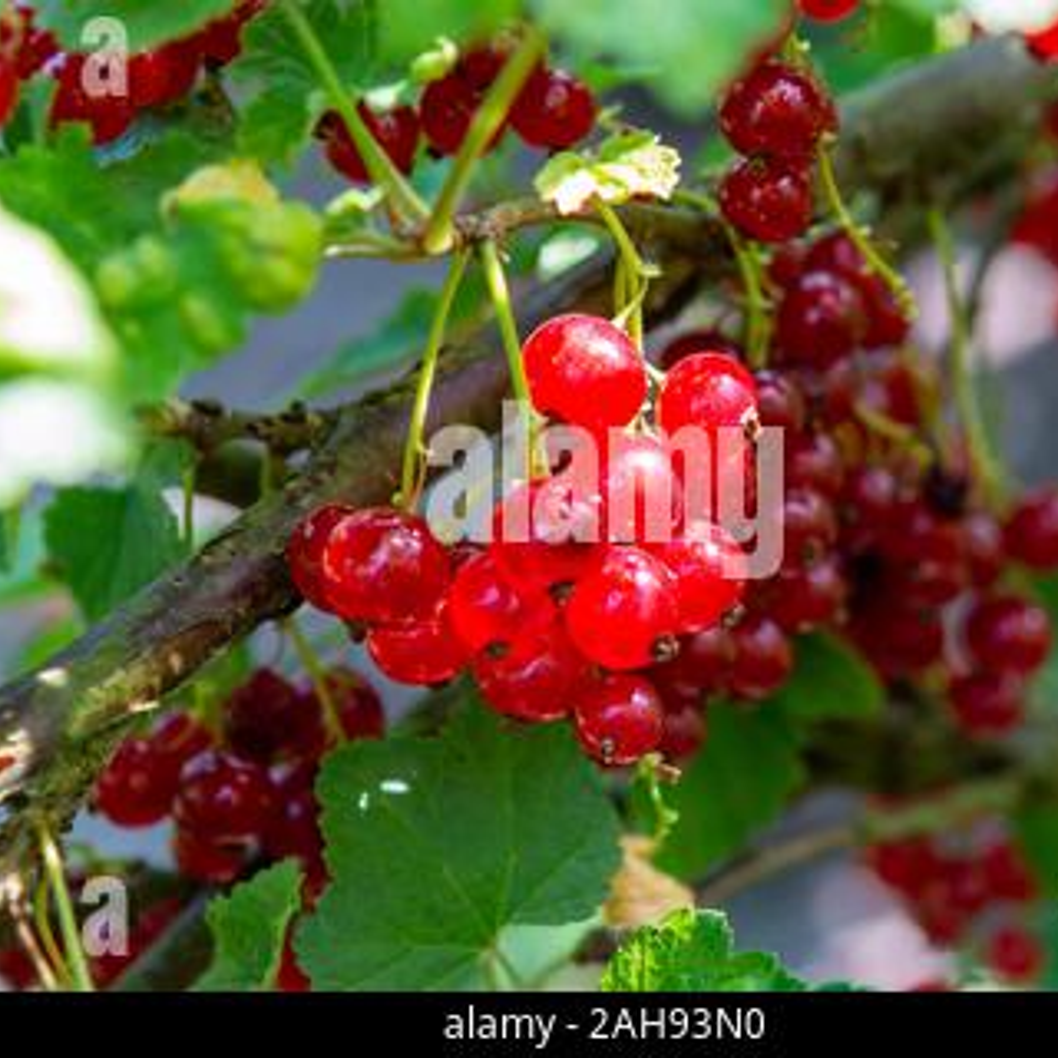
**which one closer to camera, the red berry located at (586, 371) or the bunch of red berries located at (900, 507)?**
red berry

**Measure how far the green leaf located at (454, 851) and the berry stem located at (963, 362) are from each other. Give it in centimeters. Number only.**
9.3

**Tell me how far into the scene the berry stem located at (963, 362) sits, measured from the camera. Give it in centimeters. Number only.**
34.7

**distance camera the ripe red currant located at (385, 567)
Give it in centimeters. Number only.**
25.4

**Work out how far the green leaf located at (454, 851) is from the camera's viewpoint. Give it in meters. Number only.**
0.283

